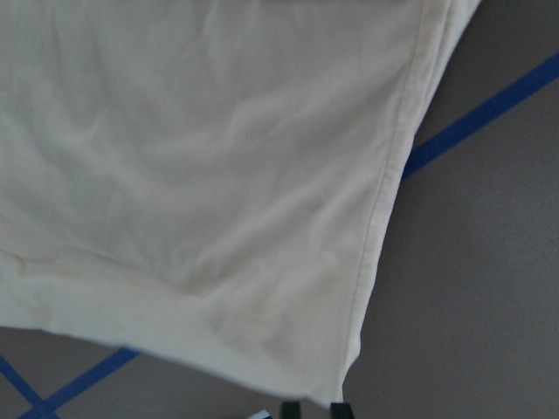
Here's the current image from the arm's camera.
<question>What's the depth of the spot at [345, 332] in this frame? Report lengths in mm.</question>
<answer>Around 221 millimetres</answer>
<question>Depth to the spot at [37, 233], please. Report lengths in mm.</question>
<answer>Around 242 millimetres</answer>
<question>Measure the spot at [345, 332] to the spot at [67, 277], straight line. Report lengths in mm.</question>
<answer>Around 166 millimetres</answer>
<question>Depth to the spot at [117, 218], please. Report lengths in mm.</question>
<answer>Around 231 millimetres</answer>
<question>What's the difference between how far the spot at [67, 277] is and how far the spot at [507, 69] is from the camera? Report lengths in mm.</question>
<answer>Around 49 millimetres</answer>
<question>Depth estimate for the spot at [454, 254], please. Report lengths in mm.</question>
<answer>Around 215 millimetres</answer>
